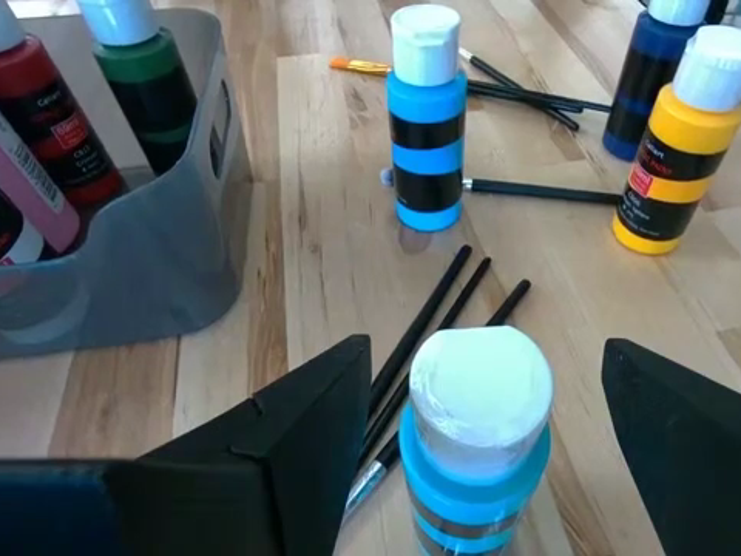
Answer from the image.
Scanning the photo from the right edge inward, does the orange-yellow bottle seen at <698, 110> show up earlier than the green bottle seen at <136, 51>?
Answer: yes
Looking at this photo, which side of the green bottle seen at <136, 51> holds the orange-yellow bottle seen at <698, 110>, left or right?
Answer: right
